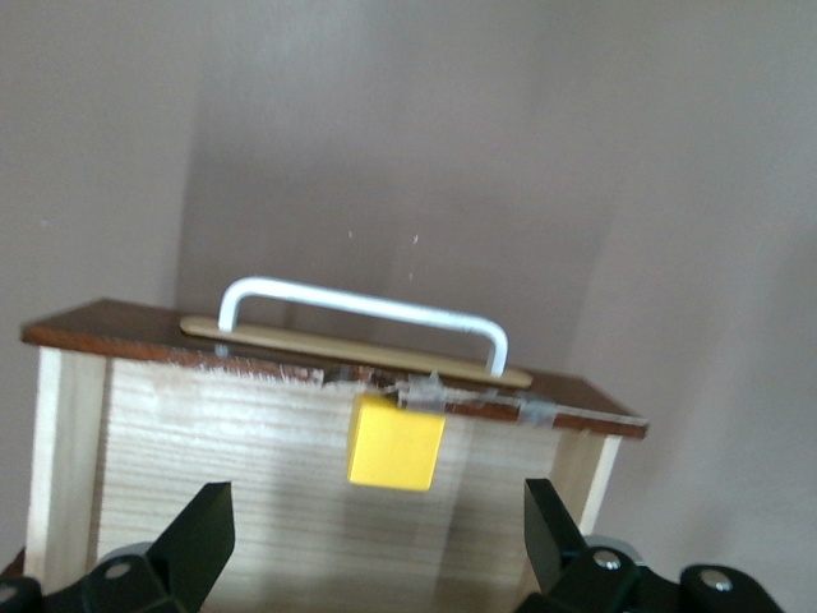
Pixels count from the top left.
(1) If the wrist camera were aimed at the yellow block at <392, 450>, which way should it pan to aim at the white handle at <250, 286>, right or left?
a: right
b: left
Solution: b
(2) If I slice the image with a vertical cut through the gripper, which piece, left or right, would contain the white handle at <250, 286>?
a: left
b: right
Solution: a
